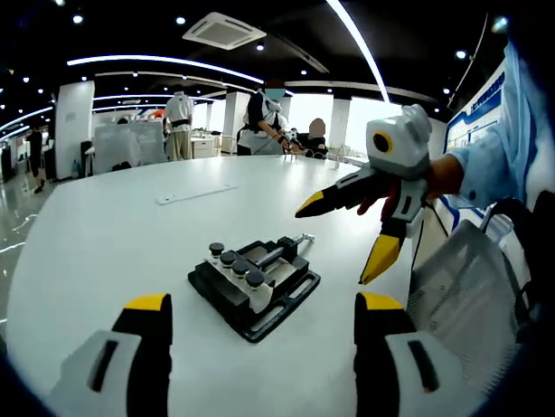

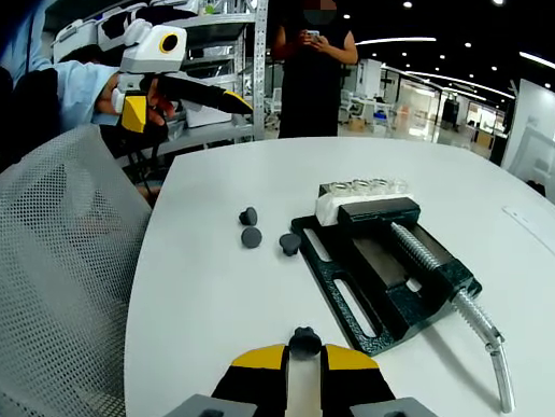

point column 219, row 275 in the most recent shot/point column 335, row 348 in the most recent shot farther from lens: point column 219, row 275 in the most recent shot
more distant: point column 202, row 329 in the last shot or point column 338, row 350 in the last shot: point column 202, row 329 in the last shot
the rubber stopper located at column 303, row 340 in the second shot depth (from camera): 0.4 ft
